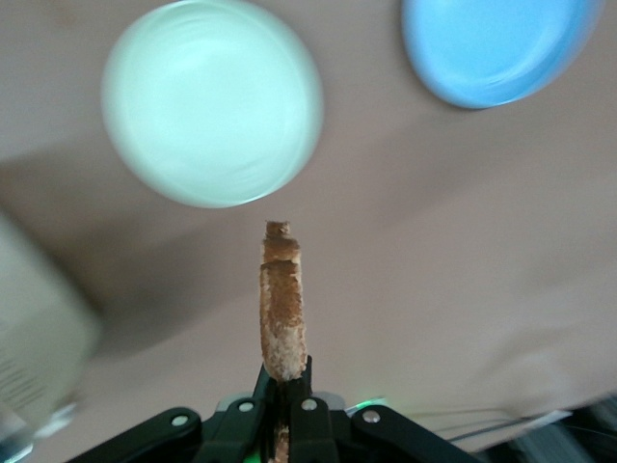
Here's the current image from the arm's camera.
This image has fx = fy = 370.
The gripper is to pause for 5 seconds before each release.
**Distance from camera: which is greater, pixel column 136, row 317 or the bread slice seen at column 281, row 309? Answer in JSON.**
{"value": "pixel column 136, row 317"}

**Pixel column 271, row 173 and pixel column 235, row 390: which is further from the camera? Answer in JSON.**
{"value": "pixel column 235, row 390"}

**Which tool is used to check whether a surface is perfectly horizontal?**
A spirit level

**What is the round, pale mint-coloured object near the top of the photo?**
It appears to be a plate or a shallow dish.

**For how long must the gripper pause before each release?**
It must pause for 5 seconds before each release.

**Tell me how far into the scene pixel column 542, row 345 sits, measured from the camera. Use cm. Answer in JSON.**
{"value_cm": 62.3}

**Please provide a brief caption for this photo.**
Robot gripper at work above a table

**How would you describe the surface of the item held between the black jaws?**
It is rough and crumbly, with uneven brown and pale patches.

